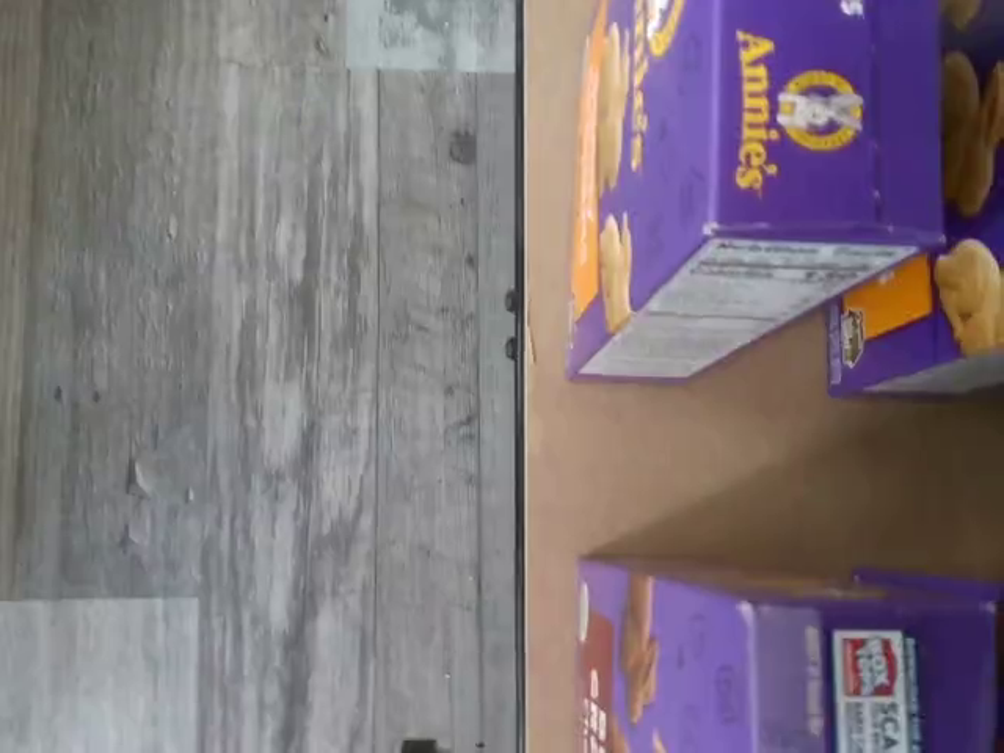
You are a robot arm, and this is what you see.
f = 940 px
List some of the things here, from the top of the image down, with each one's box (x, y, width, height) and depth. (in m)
- purple cracker box: [568, 0, 375, 380]; 0.180 m
- purple cracker box: [827, 0, 177, 395]; 0.300 m
- purple cracker box: [577, 560, 419, 193]; 0.216 m

